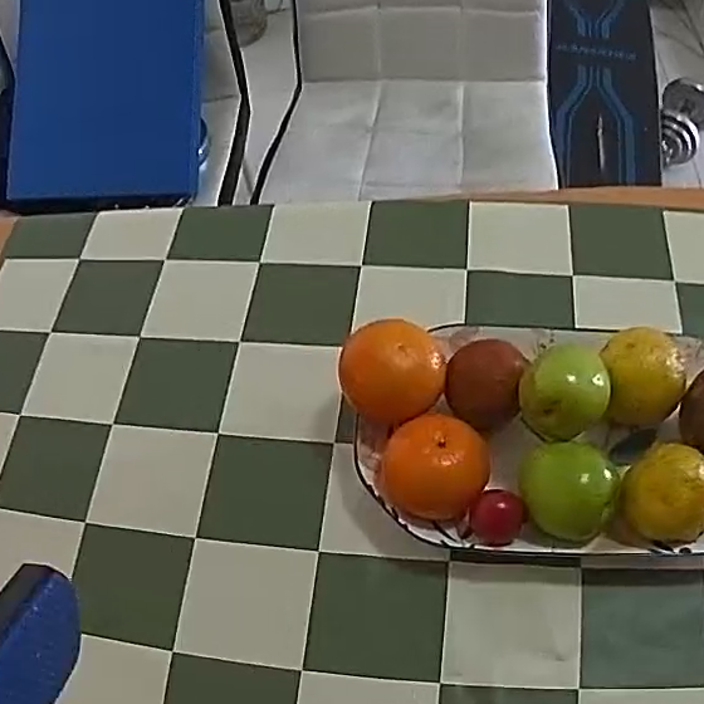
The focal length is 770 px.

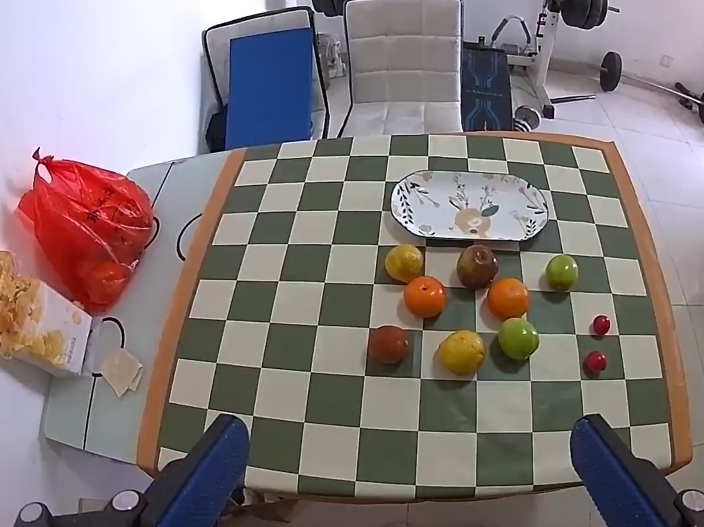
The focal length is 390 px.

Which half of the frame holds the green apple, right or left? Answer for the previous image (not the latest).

Right

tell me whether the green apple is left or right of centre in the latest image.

Right

